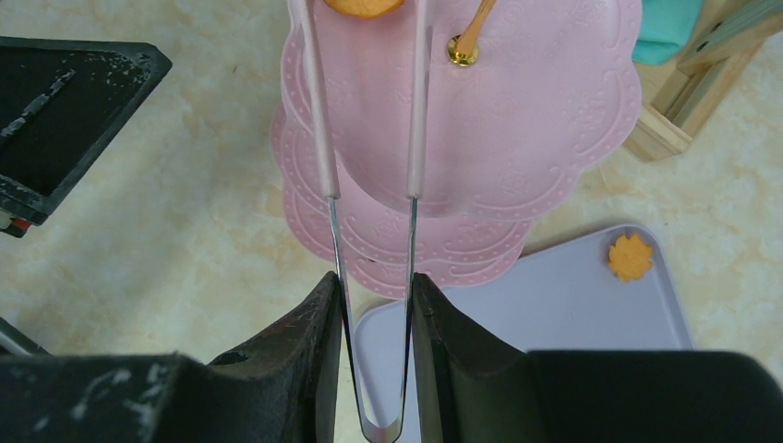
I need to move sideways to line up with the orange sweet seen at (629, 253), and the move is 226 mm to the right.
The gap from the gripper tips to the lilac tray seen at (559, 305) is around 292 mm.
